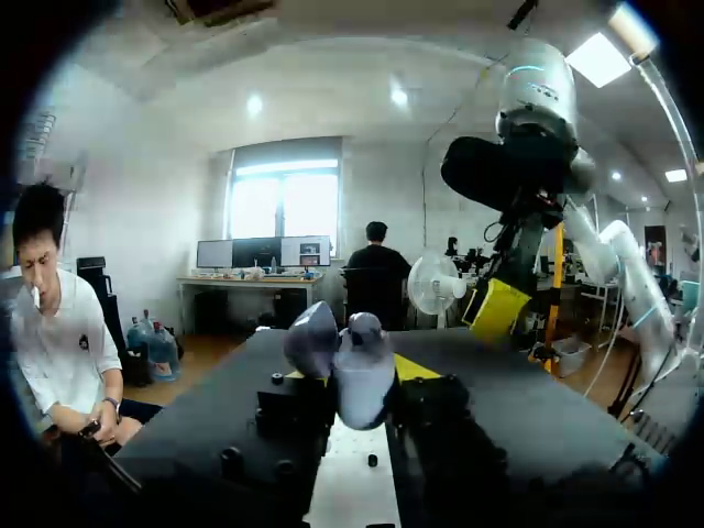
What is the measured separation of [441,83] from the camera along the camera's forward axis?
5.273ft

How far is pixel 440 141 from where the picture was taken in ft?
9.009

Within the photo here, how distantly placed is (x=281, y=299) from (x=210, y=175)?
2.174 metres

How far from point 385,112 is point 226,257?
8.269 feet

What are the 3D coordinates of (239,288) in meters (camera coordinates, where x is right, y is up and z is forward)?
(-1.621, -0.260, 2.744)

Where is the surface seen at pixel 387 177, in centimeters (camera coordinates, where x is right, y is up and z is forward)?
(32.6, 117.0, 279.5)

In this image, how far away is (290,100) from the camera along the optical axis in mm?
1864

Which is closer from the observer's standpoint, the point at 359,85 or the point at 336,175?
the point at 359,85

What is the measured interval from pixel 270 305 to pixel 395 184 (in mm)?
2224

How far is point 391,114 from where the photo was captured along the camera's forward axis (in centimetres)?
222.8

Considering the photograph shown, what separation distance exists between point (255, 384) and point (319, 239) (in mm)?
2229

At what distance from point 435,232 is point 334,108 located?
6.356ft

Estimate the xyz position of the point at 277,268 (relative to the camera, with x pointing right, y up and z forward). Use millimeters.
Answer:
(-945, 1, 2476)

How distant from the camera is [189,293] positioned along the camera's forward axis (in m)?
2.340

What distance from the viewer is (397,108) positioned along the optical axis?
2100 mm

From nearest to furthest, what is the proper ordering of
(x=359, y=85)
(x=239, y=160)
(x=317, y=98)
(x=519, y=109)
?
1. (x=519, y=109)
2. (x=359, y=85)
3. (x=317, y=98)
4. (x=239, y=160)

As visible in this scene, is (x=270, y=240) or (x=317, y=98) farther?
(x=270, y=240)

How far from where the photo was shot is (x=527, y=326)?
4.519 ft

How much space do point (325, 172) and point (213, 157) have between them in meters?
1.755

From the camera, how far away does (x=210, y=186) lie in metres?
2.663

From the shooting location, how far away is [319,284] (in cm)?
275.4

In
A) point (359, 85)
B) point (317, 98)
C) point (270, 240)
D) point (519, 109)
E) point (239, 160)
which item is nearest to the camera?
point (519, 109)

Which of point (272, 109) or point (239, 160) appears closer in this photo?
point (272, 109)
